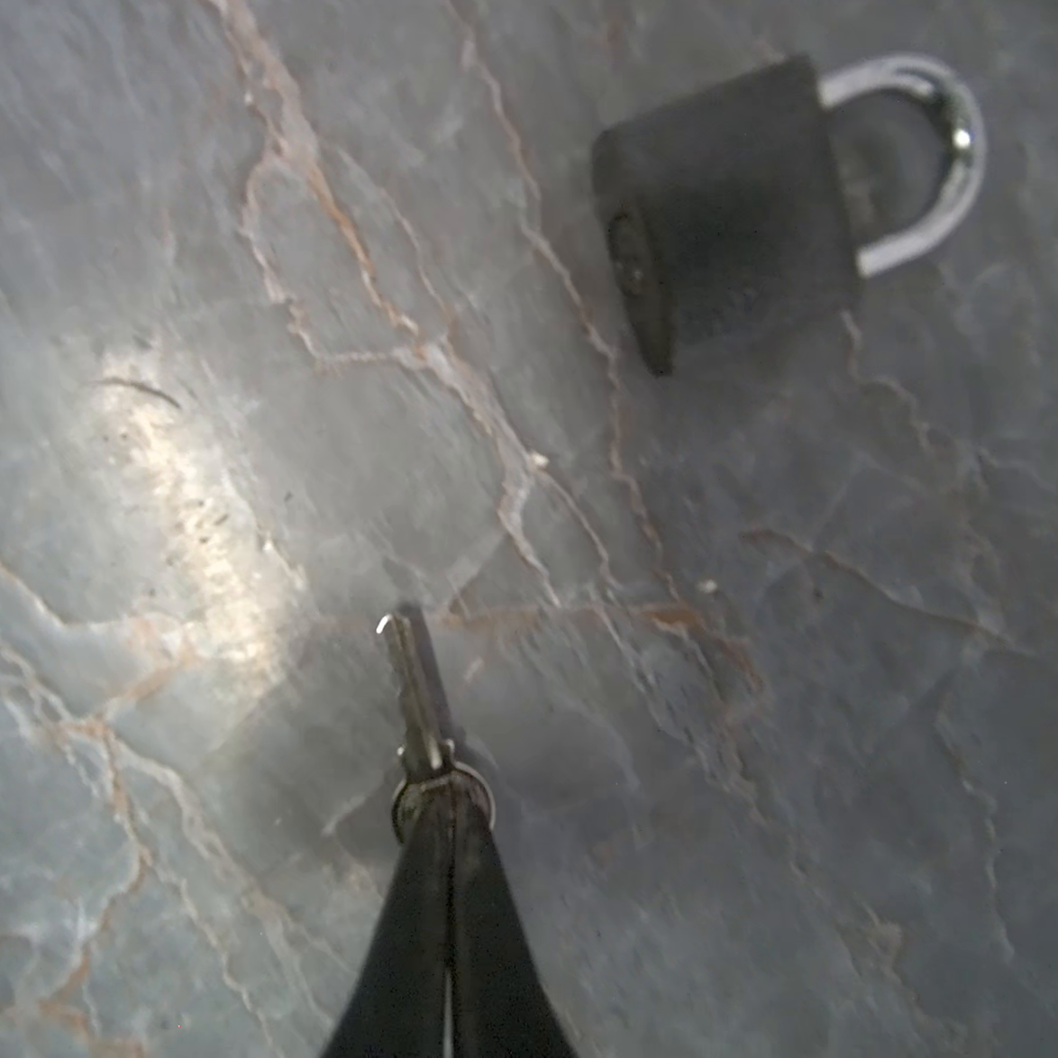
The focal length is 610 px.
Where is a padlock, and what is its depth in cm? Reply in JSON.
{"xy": [725, 211], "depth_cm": 8.0}
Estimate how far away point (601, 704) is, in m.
0.10
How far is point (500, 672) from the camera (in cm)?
9.9
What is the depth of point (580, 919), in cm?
10.5
